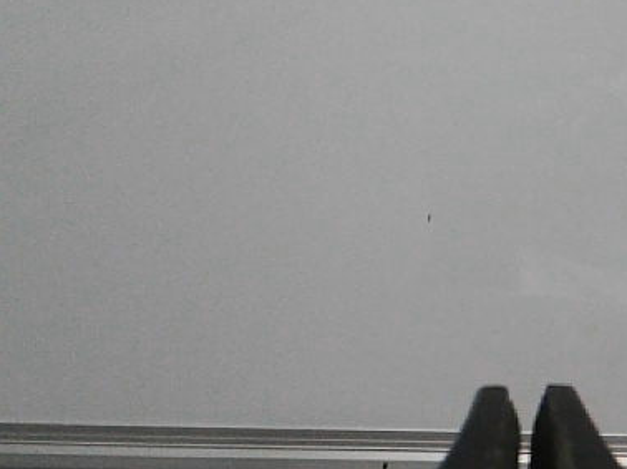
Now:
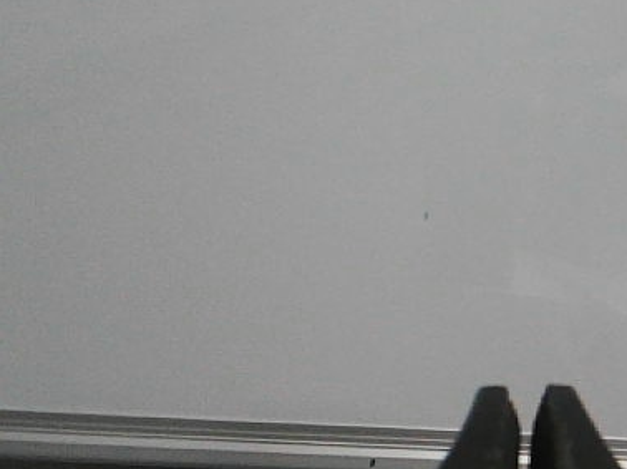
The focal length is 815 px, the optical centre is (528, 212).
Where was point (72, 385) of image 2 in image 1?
[84, 397]
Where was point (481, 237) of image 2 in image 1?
[487, 239]
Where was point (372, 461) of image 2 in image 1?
[384, 465]
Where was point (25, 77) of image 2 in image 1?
[31, 92]
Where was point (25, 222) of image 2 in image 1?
[34, 237]
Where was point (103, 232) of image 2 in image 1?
[112, 244]
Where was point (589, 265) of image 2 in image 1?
[596, 264]
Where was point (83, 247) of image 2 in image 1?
[92, 260]
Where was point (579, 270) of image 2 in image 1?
[586, 269]
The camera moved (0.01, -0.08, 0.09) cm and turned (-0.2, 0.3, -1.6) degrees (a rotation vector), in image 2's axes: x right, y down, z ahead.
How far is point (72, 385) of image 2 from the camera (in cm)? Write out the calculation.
Same point in image 1: (84, 397)
Lens distortion: small
Without the rotation = (84, 397) rotated by (0.2, -0.3, 1.6) degrees = (74, 382)
Shift in y = 382 − 385 = -3 px, too small to triangulate
Estimated depth ≈ 28.9 cm
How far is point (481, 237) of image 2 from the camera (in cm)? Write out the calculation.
Same point in image 1: (487, 239)
Lens distortion: small
Without the rotation = (487, 239) rotated by (0.2, -0.3, 1.6) degrees = (482, 235)
Shift in y = 235 − 237 = -2 px, too small to triangulate
Estimated depth ≈ 27.9 cm
